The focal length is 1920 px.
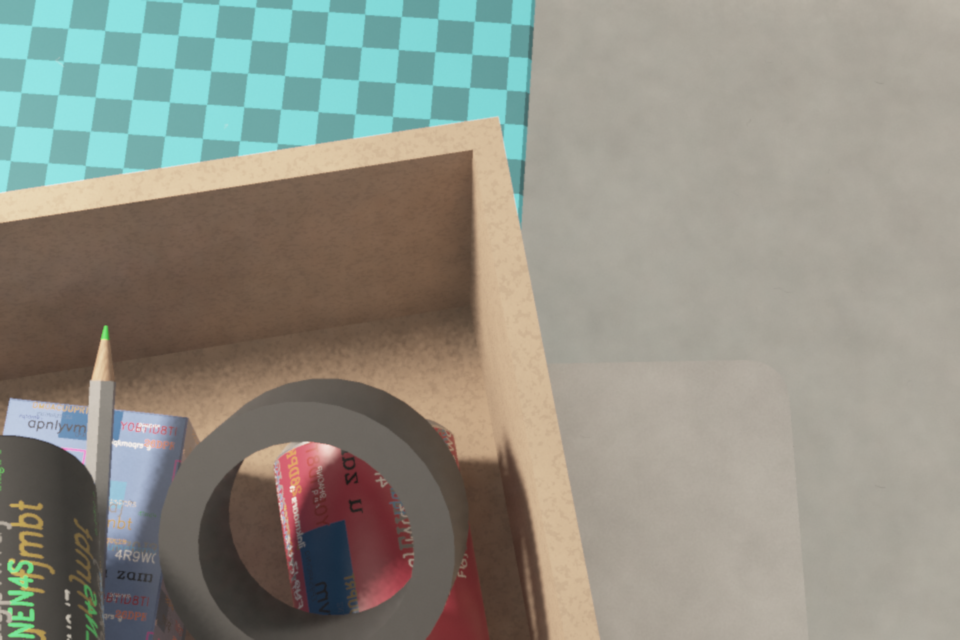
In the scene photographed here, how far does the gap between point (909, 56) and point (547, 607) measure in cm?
99.6

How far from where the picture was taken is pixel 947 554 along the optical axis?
4.693 ft

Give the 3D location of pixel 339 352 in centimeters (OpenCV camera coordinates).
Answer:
(-6.1, 1.4, 83.3)

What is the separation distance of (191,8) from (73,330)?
0.185 m

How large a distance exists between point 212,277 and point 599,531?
0.197 meters

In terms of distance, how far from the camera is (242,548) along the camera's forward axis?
31.68 inches

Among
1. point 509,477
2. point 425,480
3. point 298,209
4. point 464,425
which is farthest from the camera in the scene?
point 464,425

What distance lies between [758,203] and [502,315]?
88.1 cm

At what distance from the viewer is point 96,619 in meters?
0.630

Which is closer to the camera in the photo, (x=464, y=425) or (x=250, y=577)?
(x=250, y=577)

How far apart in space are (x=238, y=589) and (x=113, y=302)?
136 mm

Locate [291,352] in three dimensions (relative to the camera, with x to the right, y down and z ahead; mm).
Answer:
(-82, 14, 833)

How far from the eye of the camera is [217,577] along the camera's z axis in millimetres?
686

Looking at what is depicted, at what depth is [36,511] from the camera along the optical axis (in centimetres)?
63.8

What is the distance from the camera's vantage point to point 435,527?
66.1cm

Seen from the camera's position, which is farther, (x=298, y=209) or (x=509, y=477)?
(x=509, y=477)

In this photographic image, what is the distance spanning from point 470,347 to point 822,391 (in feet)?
2.266

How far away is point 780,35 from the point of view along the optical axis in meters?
1.569

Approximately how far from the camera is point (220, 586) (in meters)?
0.685

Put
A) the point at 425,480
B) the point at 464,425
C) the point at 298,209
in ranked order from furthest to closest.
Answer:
the point at 464,425 → the point at 298,209 → the point at 425,480

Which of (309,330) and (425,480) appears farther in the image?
(309,330)

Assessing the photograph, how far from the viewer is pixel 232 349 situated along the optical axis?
2.733ft

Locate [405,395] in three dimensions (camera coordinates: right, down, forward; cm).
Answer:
(-3.2, 3.3, 82.7)
